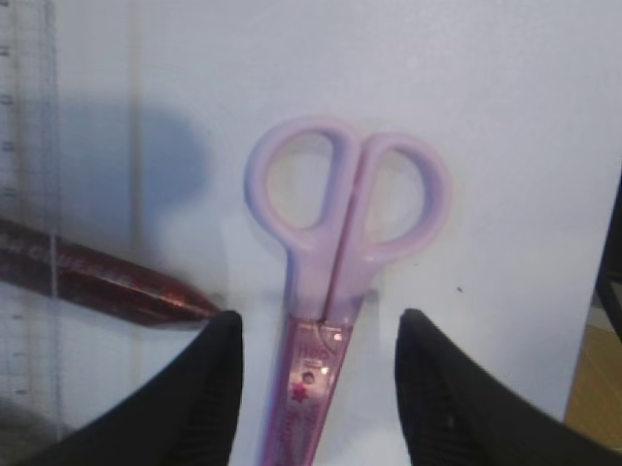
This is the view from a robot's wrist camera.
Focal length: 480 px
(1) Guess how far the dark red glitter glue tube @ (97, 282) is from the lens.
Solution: 11.6 centimetres
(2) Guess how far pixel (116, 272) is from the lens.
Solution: 11.8 centimetres
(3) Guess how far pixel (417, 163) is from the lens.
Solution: 12.8 centimetres
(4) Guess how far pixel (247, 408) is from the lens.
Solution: 14.1 centimetres
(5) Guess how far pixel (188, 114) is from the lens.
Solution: 11.9 centimetres
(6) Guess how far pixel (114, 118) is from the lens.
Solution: 11.8 centimetres
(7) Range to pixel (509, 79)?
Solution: 12.6 centimetres
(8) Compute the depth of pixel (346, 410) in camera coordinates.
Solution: 14.5 centimetres
